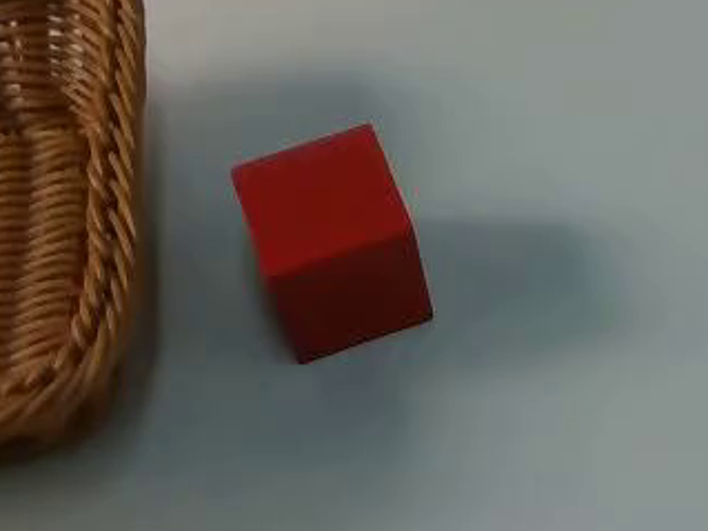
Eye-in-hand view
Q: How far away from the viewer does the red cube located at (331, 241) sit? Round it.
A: approx. 42 centimetres
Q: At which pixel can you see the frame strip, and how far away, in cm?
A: not found
